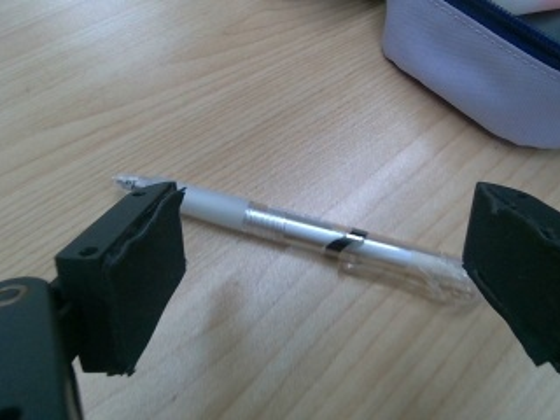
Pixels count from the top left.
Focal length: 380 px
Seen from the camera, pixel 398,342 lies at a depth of 12.3 cm.
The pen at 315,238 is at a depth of 13.2 cm.
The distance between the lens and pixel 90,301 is 7.1 cm.
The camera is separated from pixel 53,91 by 17.5 cm.
